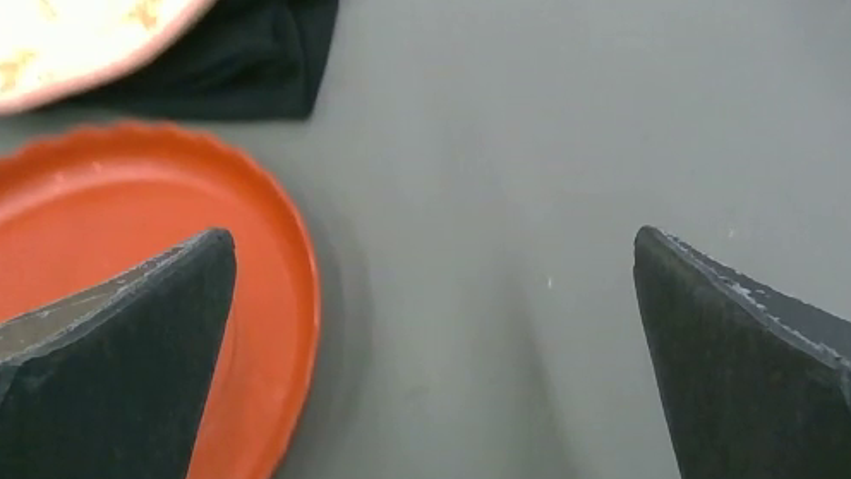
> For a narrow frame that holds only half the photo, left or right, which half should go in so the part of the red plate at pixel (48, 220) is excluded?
right
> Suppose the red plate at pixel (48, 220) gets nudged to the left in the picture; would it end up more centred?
no
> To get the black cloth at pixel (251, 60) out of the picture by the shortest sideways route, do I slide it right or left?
left
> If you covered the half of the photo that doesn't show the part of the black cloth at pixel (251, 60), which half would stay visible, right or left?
left
